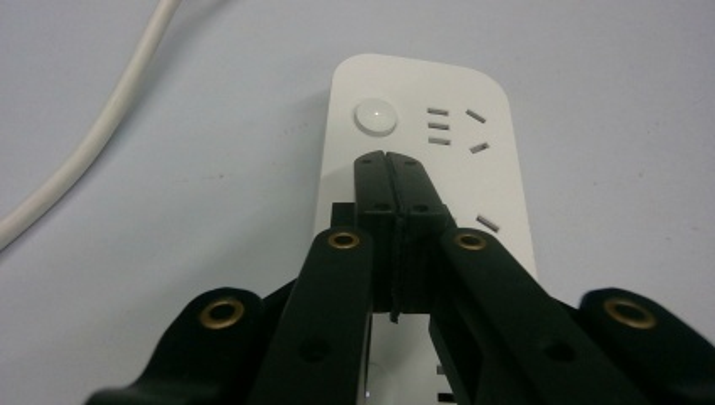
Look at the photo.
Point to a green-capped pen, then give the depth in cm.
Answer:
I can't find the green-capped pen in this picture.
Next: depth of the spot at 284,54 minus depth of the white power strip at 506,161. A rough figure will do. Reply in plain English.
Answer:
Along the optical axis, the spot at 284,54 is offset behind the white power strip at 506,161 by 5 cm.
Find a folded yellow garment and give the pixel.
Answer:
I can't spot any folded yellow garment.
